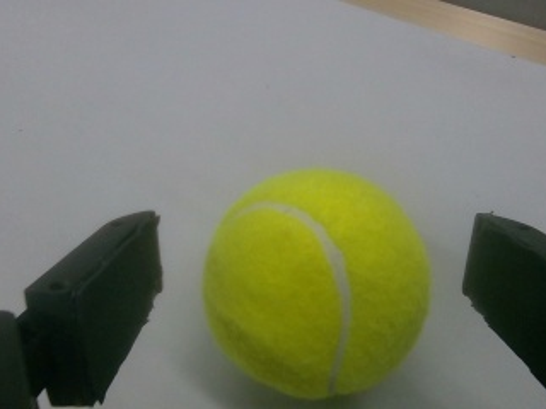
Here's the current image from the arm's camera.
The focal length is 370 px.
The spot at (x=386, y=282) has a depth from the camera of 95 mm.
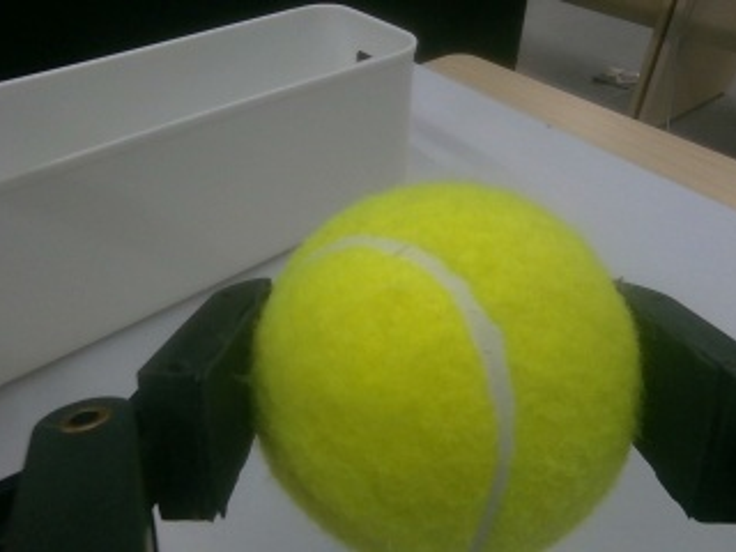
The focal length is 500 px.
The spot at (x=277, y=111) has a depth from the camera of 227 mm.
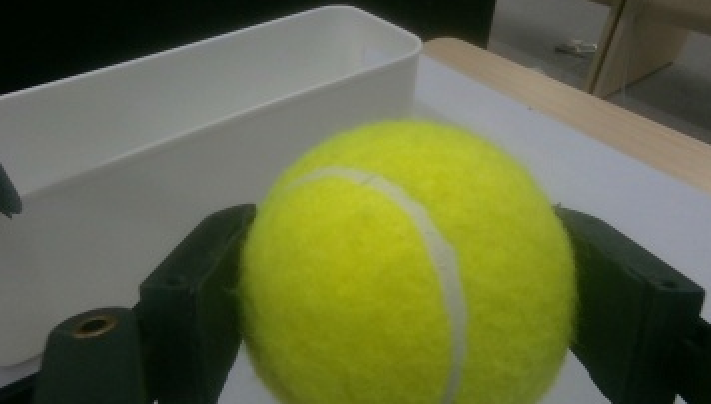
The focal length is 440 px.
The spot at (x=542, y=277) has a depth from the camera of 71 mm.
